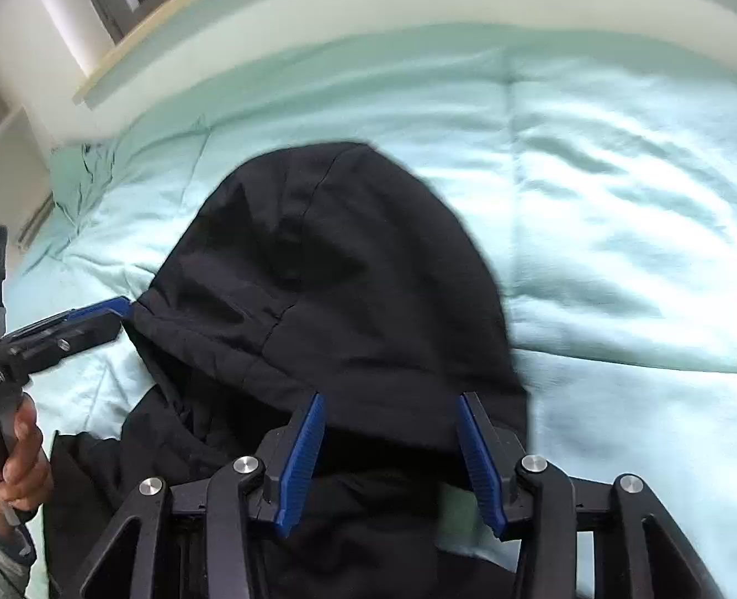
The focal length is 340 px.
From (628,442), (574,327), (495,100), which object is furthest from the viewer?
(495,100)

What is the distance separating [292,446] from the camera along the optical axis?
0.089m

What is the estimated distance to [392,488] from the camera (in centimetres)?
16.2

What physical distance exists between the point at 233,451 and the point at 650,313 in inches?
11.83

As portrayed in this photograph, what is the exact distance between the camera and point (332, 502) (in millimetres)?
161

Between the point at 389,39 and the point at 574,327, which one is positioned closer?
the point at 574,327

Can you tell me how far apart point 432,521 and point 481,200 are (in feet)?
0.754

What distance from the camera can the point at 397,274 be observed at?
0.183 metres

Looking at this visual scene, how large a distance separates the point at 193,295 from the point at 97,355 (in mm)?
242

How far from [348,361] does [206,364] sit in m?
0.084

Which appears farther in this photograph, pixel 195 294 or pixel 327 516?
pixel 195 294

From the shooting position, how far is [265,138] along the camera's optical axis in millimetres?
400

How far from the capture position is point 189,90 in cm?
51.9

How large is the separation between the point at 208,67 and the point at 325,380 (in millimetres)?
633

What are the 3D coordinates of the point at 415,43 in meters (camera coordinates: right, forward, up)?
(0.056, 0.359, 0.342)

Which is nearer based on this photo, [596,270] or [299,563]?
[299,563]

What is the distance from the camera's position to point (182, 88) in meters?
0.524

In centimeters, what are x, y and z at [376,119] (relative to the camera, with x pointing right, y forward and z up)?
(0.6, 33.8, 19.6)

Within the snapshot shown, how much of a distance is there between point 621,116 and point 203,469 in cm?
46.9

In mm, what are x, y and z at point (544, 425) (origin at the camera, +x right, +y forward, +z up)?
(98, 165, -70)

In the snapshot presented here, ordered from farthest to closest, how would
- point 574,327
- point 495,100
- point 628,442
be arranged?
point 495,100
point 574,327
point 628,442

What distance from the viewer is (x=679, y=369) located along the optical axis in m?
0.147

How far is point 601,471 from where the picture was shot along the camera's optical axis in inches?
5.47
